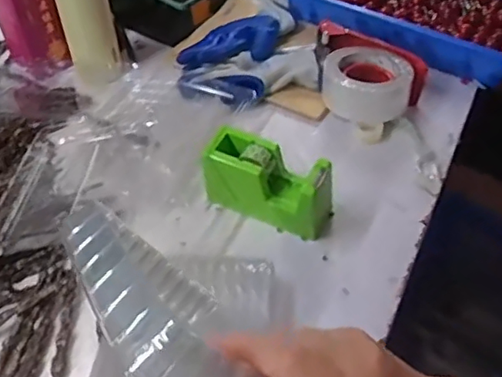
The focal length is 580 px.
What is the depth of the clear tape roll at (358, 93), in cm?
74.8
